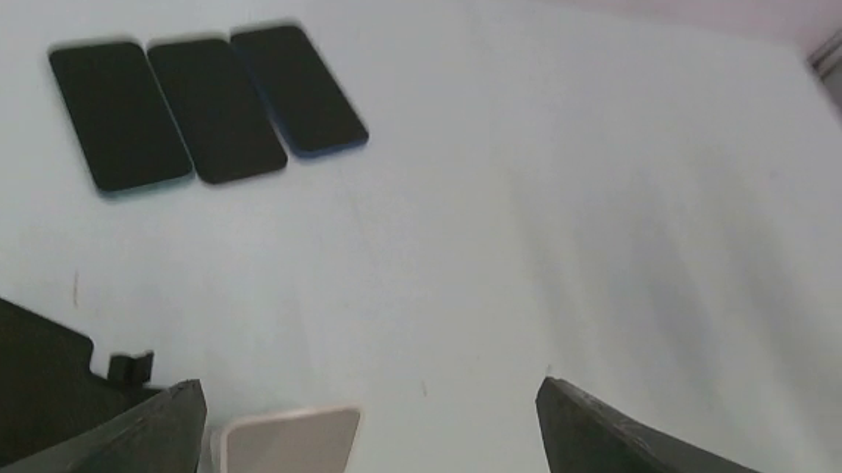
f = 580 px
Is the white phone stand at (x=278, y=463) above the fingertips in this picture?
No.
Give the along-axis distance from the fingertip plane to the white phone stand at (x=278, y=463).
Approximately 1.5in.
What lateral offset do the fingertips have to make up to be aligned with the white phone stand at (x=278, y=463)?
Left: 1.8in.
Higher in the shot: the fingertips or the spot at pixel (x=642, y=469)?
The fingertips.
